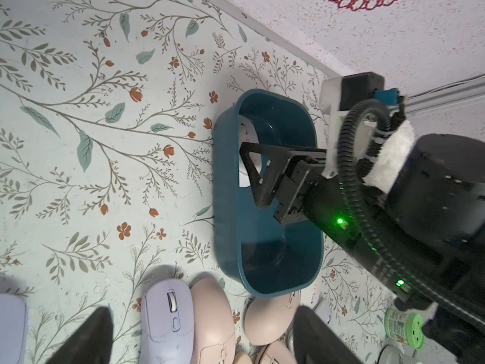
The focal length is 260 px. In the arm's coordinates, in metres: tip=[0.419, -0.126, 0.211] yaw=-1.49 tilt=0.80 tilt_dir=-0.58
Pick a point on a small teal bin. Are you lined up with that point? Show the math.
Small teal bin: pixel (269, 254)
Where the gripper would land, going straight down: (99, 249)
Error right in the image ≈ 0.241 m
Error up in the image ≈ -0.025 m
Image right, in the arm's axes = (cos(yaw), sin(yaw)) = (cos(-1.49), sin(-1.49)) = (0.081, -0.997)
Image up, in the arm's axes = (-sin(yaw), cos(yaw)) = (0.997, 0.081)
Move = error right · image right + error up · image up = 0.241 · (0.081, -0.997) + (-0.025) · (0.997, 0.081) = (-0.005, -0.242) m
Goal = tip + move = (0.419, -0.126) + (-0.005, -0.242) = (0.414, -0.368) m
Distance to move = √((-0.005)² + (-0.242)²) = 0.242 m
Lined up (within 0.02 m)? 0.242 ≥ 0.02, so no
